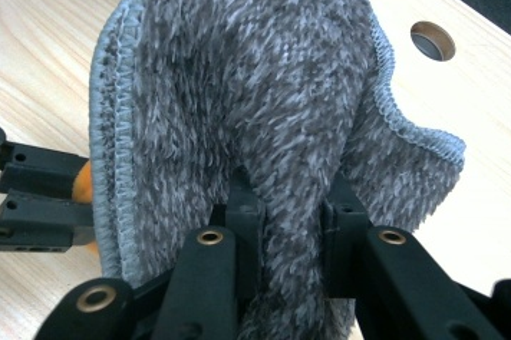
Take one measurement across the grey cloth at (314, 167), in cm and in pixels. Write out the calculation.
True span ≈ 10.9 cm
Opposite edges: (92, 167), (462, 167)
Span in the image = 462 − 92 = 370 px
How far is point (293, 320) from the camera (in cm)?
7.9
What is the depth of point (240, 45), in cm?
8.0
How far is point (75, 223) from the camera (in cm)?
10.7
